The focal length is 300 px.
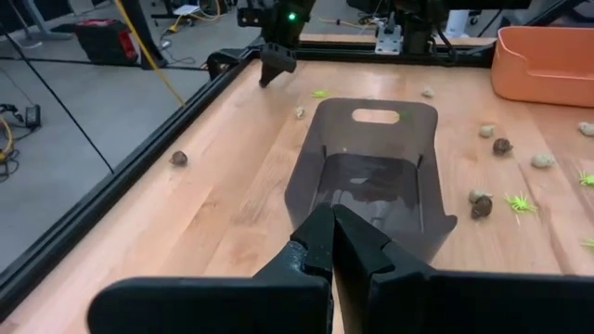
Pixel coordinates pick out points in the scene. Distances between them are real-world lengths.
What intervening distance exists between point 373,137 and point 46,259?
39.6 cm

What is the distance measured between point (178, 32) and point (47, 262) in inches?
175.83

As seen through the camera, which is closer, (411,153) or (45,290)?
(45,290)

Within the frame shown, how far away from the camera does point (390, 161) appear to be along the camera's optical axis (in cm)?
40.3

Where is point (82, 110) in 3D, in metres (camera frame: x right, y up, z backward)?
(-1.890, 0.517, -2.591)

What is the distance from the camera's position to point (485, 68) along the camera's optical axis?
1.974 feet

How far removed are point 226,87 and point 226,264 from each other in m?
0.416

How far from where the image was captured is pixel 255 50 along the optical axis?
71.8 centimetres

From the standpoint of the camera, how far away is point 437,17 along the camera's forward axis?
1.913ft

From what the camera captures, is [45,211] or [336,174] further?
[45,211]

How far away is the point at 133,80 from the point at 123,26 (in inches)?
25.08

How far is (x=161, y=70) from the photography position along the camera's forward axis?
317.7 centimetres

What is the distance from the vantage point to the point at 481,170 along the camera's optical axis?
1.257ft

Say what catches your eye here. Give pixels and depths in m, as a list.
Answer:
- dark grey tray (376, 167): 0.397 m

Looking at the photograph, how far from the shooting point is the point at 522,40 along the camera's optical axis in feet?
1.783

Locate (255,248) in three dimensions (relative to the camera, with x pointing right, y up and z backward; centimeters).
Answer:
(-4.6, -8.2, -31.9)

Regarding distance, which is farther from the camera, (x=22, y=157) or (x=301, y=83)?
(x=22, y=157)
